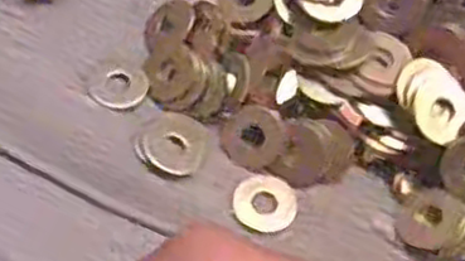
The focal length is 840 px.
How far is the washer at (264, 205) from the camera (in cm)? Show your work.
Opposite edges: (230, 205), (298, 205)
True size ≈ 2.2 cm
Apparent size = 298 - 230 = 68 px
Distance from the camera = focal length * true size / apparent size = 840 * 2.2 / 68 = 27.2 cm
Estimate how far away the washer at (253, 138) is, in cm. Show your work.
Opposite edges: (219, 136), (287, 136)
True size ≈ 2.3 cm
Apparent size = 287 - 219 = 68 px
Distance from the camera = focal length * true size / apparent size = 840 * 2.3 / 68 = 28.4 cm
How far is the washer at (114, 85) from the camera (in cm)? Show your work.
Opposite edges: (86, 89), (149, 89)
True size ≈ 2.2 cm
Apparent size = 149 - 86 = 63 px
Distance from the camera = focal length * true size / apparent size = 840 * 2.2 / 63 = 29.3 cm
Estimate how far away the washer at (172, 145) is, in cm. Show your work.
Opposite edges: (136, 145), (207, 145)
True size ≈ 2.4 cm
Apparent size = 207 - 136 = 71 px
Distance from the camera = focal length * true size / apparent size = 840 * 2.4 / 71 = 28.4 cm
